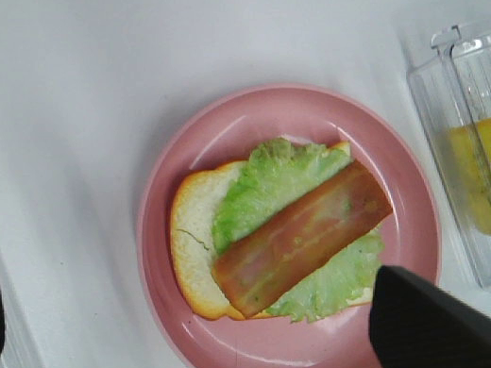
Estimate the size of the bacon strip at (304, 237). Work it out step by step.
True size ≈ 12.4 cm
Endpoints: (225, 293), (378, 186)
Size in the image = √((378 - 225)² + (293 - 186)²) = 187 px
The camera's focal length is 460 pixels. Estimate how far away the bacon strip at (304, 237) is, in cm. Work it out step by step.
Depth = focal length × true size / size in the image = 460 × 12.4 / 187 = 30.5 cm
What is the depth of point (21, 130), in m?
0.30
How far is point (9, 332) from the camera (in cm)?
29.6
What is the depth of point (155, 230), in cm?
29.6
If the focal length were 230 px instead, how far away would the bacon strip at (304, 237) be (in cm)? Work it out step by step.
Depth = focal length × true size / size in the image = 230 × 12.4 / 187 = 15.3 cm
